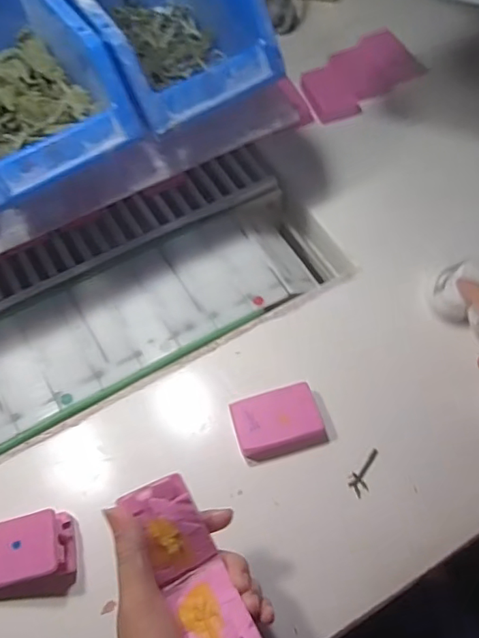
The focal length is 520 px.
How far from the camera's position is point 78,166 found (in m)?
0.397

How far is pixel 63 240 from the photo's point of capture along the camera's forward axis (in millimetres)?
537

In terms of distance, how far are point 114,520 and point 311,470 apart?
172 mm

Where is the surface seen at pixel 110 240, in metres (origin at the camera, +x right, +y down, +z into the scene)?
(-0.127, -0.075, 0.536)

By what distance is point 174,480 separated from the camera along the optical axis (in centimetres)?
31.9

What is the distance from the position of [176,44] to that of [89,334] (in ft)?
0.859

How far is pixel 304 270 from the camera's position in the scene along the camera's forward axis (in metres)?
0.529

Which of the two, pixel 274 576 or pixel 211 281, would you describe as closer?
pixel 274 576

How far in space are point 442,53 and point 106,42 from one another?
0.416 metres

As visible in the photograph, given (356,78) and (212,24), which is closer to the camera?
(212,24)

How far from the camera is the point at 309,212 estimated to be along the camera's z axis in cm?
55.2

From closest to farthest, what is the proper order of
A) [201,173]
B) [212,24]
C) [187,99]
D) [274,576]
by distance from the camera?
1. [274,576]
2. [187,99]
3. [212,24]
4. [201,173]

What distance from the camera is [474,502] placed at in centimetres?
39.0

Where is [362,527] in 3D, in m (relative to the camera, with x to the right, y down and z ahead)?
(0.097, 0.165, 0.386)

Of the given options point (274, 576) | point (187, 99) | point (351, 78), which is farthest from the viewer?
point (351, 78)

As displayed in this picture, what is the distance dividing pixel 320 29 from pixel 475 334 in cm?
44.2

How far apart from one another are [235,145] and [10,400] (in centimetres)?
28.6

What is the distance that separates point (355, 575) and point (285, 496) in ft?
0.262

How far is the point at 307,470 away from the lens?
0.409 meters

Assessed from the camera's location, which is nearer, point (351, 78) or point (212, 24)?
point (212, 24)

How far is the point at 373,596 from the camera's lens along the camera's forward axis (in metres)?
0.362

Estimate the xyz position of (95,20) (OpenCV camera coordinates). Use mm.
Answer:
(-99, -205, 398)

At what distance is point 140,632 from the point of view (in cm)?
28.0
